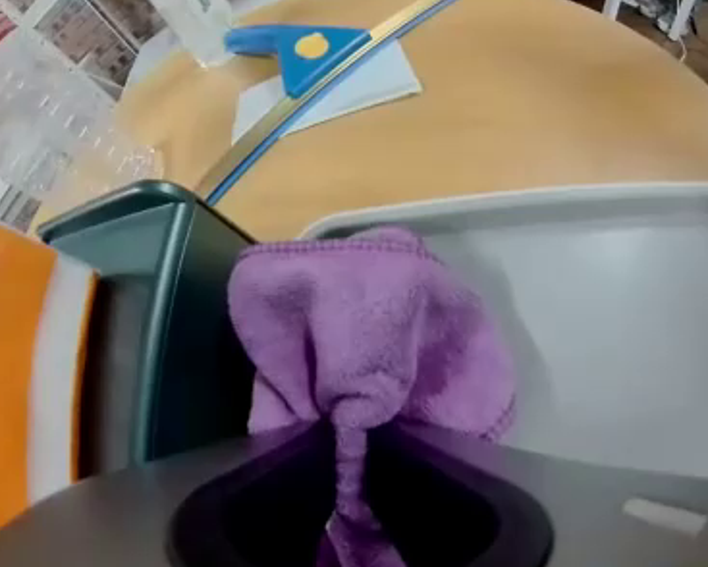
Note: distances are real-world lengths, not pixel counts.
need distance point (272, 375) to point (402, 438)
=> 4.9 cm
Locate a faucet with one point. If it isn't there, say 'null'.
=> null
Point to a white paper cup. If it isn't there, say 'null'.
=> null
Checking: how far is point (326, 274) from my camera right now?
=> 9.7 cm
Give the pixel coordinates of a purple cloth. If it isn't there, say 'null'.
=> (379, 340)
